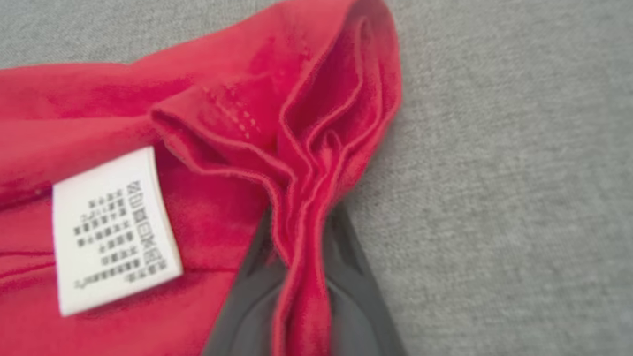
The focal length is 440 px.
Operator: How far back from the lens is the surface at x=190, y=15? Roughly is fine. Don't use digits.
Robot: fourteen centimetres
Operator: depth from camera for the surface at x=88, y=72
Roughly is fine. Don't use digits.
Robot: twelve centimetres
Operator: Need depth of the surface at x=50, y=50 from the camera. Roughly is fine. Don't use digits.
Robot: fifteen centimetres
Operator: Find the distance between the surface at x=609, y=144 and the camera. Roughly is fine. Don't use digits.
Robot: nine centimetres
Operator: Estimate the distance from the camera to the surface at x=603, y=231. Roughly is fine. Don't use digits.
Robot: eight centimetres
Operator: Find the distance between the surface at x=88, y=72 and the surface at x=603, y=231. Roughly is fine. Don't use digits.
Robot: thirteen centimetres
